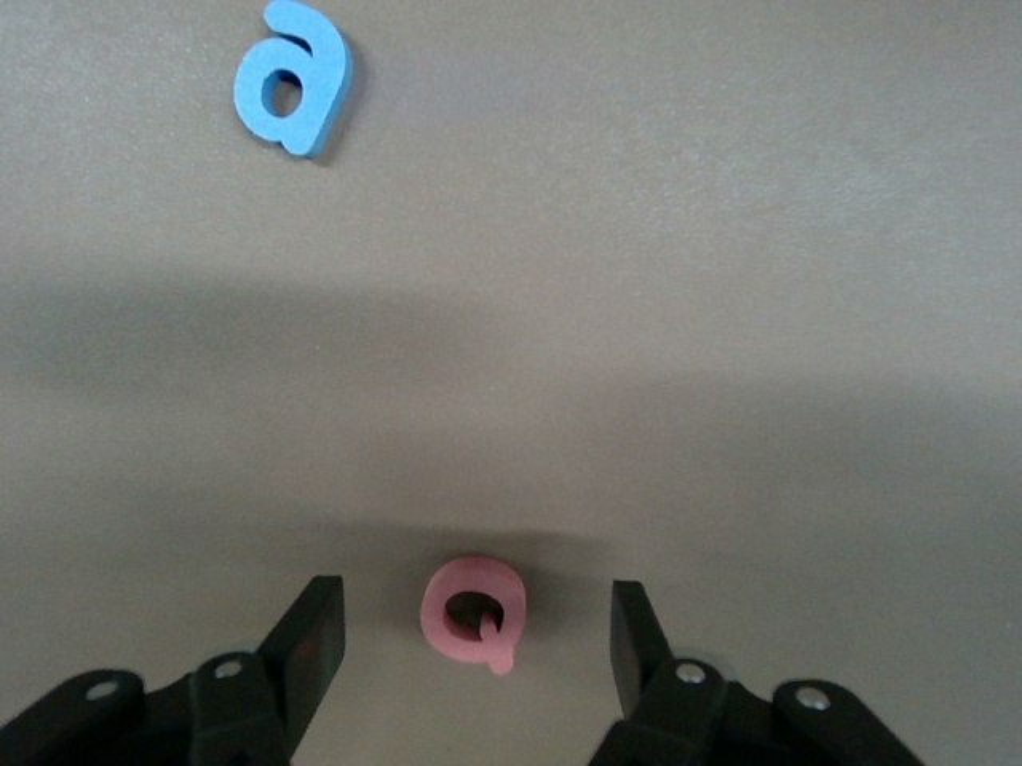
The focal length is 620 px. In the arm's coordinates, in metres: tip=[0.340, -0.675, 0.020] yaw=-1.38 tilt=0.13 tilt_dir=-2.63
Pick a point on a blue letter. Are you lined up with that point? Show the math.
Blue letter: pixel (310, 51)
Where the gripper would land: (478, 590)
Offset right in the picture ≈ -0.037 m
Offset up in the picture ≈ 0.146 m
Picture right, in the arm's axes = (cos(yaw), sin(yaw)) = (cos(-1.38), sin(-1.38)) = (0.190, -0.982)
Picture up, in the arm's axes = (-sin(yaw), cos(yaw)) = (0.982, 0.190)
Move = offset right × picture right + offset up × picture up = -0.037 × (0.190, -0.982) + 0.146 × (0.982, 0.190) = (0.136, 0.064) m
Goal = tip + move = (0.340, -0.675) + (0.136, 0.064) = (0.476, -0.611) m
Distance to move = √(0.136² + 0.064²) = 0.150 m
Lined up (within 0.02 m)? 0.150 ≥ 0.02, so no
